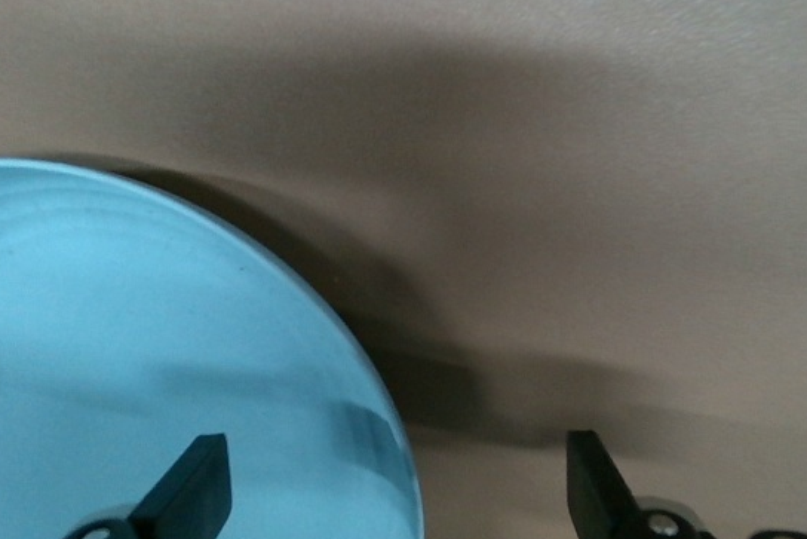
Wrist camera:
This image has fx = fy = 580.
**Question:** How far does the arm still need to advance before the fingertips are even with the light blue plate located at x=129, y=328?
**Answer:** Around 1.5 cm.

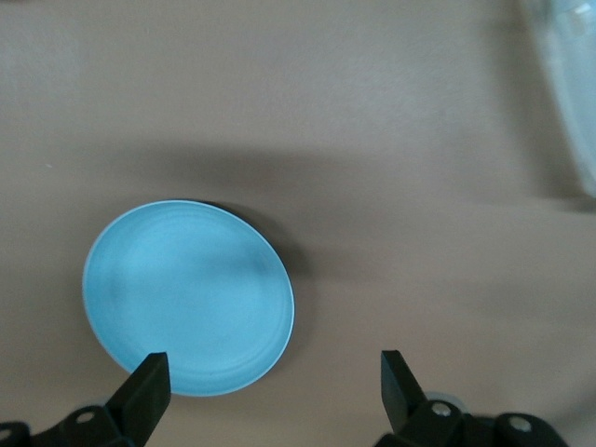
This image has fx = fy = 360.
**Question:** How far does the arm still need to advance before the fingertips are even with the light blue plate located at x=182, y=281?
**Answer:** Around 18.6 cm.

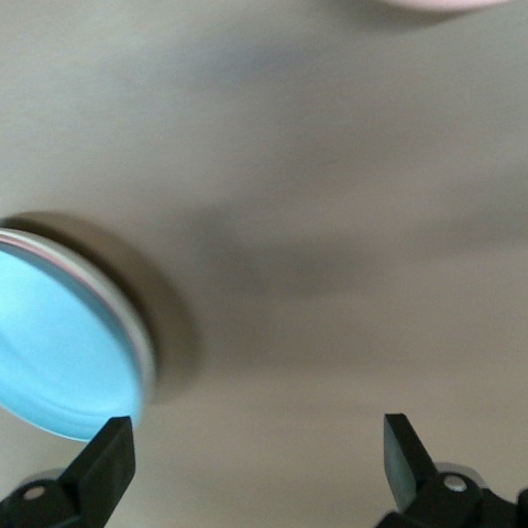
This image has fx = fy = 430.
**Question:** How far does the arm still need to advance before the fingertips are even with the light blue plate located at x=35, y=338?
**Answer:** Around 18.4 cm.

